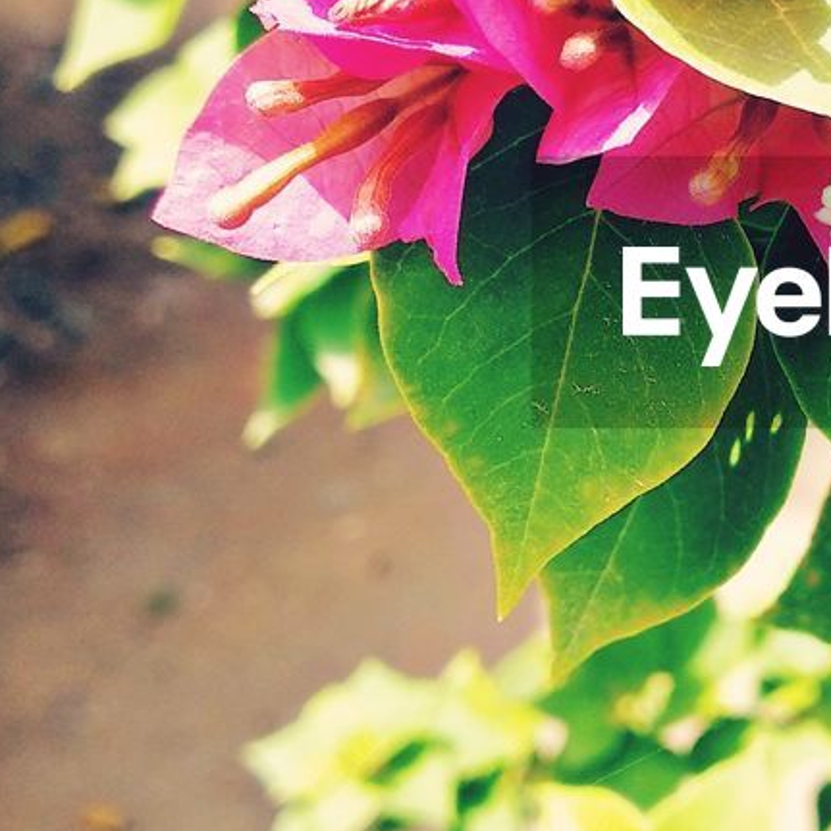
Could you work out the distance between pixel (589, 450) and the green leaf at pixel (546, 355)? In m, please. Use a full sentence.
The straight-line distance between pixel (589, 450) and the green leaf at pixel (546, 355) is 0.014 m.
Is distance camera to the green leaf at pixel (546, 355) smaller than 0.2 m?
no
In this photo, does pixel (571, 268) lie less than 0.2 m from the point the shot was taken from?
no
